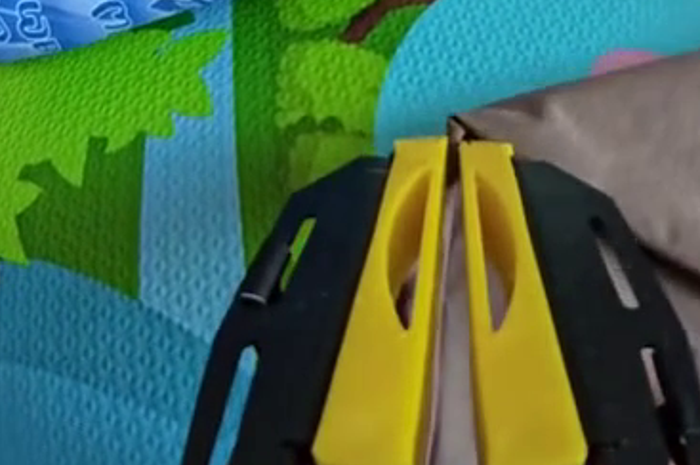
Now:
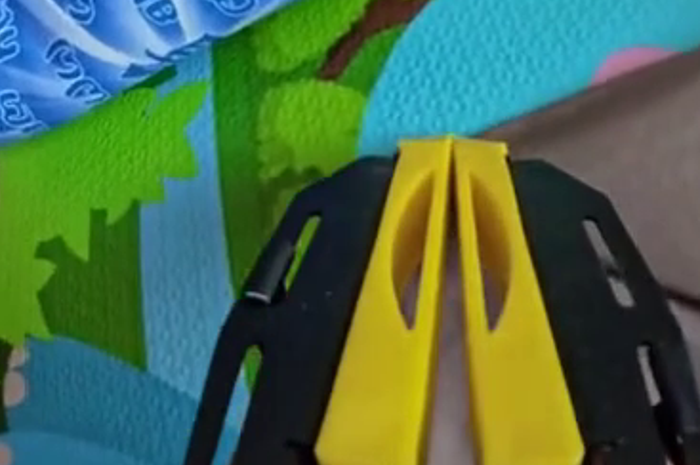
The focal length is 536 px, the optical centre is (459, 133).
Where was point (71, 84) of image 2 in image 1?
[100, 4]
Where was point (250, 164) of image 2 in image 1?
[268, 109]
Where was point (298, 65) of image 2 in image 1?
[322, 27]
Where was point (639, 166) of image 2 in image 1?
[633, 143]
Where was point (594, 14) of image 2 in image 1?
[594, 19]
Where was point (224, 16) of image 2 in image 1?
out of view
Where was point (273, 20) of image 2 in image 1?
out of view
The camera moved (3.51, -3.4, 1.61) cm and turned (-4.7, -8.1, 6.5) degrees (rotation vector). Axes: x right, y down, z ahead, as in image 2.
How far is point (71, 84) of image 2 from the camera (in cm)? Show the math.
Match in image 1: (100, 4)
Lens distortion: too large to triangulate
Depth by eye ≈ 19.1 cm
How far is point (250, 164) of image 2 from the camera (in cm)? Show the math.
Match in image 1: (268, 109)
Lens distortion: too large to triangulate
Depth by eye ≈ 20.9 cm
